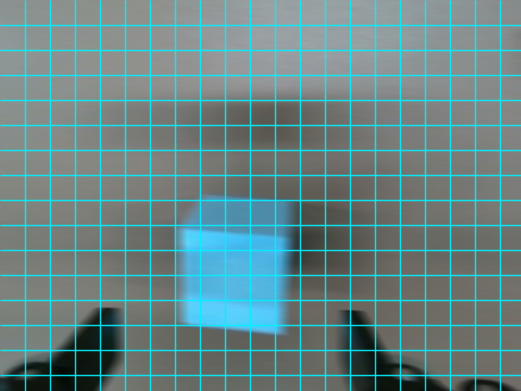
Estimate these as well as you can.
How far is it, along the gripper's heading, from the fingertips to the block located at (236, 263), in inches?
1.6 inches
